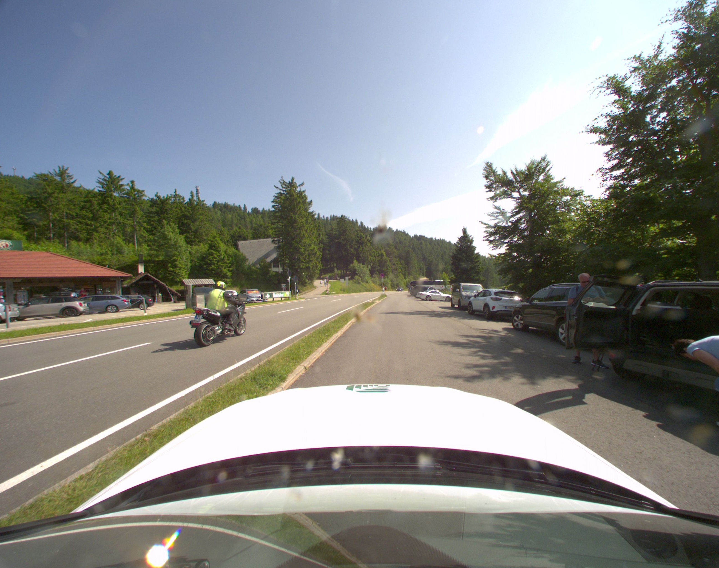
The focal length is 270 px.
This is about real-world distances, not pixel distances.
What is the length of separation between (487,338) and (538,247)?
856 cm

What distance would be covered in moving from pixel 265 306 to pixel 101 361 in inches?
590

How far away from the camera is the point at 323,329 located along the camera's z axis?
8.19 meters

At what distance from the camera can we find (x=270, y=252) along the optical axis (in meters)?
73.9

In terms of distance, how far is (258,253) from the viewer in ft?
246

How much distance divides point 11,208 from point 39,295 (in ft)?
138

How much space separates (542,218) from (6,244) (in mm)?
47414

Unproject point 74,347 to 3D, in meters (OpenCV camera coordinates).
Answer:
(-7.25, 1.59, 6.73)

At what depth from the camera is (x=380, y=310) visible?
1722 centimetres

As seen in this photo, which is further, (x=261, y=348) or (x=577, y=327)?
(x=261, y=348)

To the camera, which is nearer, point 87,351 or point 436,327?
point 87,351

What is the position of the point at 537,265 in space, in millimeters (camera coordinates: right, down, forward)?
(10441, -1045, 16247)

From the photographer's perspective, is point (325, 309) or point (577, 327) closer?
point (577, 327)

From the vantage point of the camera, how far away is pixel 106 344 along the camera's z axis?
7.02 metres

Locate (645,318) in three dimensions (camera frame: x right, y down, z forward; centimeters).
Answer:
(444, 57, 426)

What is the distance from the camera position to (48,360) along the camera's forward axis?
5.61m

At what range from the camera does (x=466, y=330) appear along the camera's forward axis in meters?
9.11

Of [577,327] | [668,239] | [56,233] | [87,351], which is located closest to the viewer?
[577,327]

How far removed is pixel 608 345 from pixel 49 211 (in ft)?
279

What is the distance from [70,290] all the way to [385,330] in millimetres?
36716

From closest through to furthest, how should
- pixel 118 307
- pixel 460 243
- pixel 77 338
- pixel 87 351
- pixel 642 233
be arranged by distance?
1. pixel 87 351
2. pixel 77 338
3. pixel 642 233
4. pixel 118 307
5. pixel 460 243

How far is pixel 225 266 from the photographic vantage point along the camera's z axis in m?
42.1

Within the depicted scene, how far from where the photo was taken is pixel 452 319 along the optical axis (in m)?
12.2
